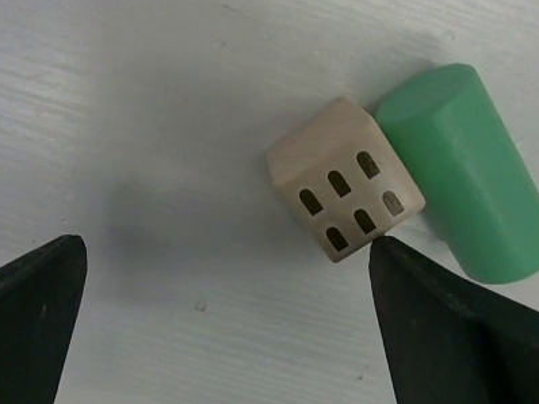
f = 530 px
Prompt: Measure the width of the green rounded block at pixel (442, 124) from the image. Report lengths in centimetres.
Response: To grasp the green rounded block at pixel (442, 124), the gripper must open about 2.7 cm.

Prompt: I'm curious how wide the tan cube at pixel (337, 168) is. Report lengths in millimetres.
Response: Width-wise, the tan cube at pixel (337, 168) comes in at 29 mm.

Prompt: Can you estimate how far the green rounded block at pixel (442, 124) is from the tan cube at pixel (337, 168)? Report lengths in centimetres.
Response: The vector from the tan cube at pixel (337, 168) to the green rounded block at pixel (442, 124) has a length of 2.8 cm.

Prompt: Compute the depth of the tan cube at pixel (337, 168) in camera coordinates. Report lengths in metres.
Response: Along the camera's viewing axis, the tan cube at pixel (337, 168) is 0.133 m out.

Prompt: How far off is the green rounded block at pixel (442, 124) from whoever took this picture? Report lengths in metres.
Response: In camera coordinates, the green rounded block at pixel (442, 124) has a depth of 0.130 m.

